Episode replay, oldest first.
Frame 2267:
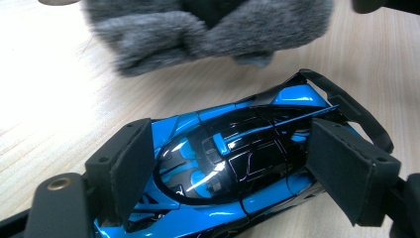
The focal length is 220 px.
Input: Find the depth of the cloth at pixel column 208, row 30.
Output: Around 4.9 inches.
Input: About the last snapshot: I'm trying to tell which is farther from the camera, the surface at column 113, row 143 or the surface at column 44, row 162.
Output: The surface at column 44, row 162.
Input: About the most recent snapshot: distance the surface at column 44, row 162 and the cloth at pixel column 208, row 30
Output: Around 4.8 inches.
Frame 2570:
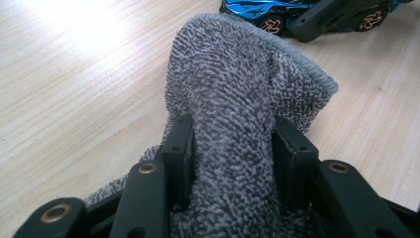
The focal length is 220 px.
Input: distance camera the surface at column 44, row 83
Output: Around 5.7 inches.
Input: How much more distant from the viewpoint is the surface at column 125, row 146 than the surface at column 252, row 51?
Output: Around 1.0 inches.
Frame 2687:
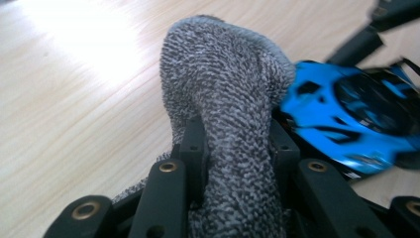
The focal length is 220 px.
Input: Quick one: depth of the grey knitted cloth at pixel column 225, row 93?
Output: Around 3.2 inches.
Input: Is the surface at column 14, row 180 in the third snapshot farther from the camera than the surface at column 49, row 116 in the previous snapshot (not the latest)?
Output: Yes.
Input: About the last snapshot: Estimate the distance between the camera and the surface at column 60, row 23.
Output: Around 9.9 inches.
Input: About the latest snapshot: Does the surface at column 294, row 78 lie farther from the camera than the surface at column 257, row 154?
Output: Yes.
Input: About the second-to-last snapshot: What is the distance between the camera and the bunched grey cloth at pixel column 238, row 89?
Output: Around 3.3 inches.
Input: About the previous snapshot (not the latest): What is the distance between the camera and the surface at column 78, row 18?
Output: Around 7.2 inches.
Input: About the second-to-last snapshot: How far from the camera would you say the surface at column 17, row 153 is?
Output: Around 4.6 inches.
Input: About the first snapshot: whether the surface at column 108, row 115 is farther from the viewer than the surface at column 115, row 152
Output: Yes.
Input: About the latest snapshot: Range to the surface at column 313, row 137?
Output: Around 3.3 inches.
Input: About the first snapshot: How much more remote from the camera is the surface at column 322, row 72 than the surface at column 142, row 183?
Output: Around 4.7 inches.
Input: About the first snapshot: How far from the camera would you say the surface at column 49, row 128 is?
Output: Around 5.4 inches.
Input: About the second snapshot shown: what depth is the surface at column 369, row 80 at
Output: Around 6.1 inches.
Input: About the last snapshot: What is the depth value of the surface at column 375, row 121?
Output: Around 4.0 inches.
